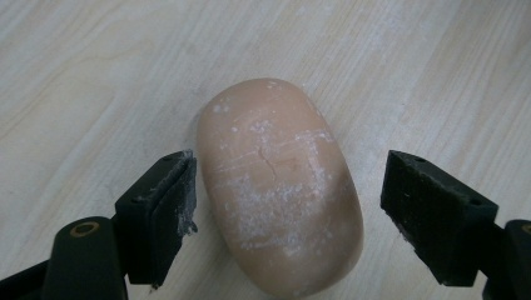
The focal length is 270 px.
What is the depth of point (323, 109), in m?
0.137
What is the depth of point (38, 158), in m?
0.123
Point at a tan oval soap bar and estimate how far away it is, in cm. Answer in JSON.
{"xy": [281, 190], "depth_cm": 10.1}
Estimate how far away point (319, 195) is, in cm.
10.1
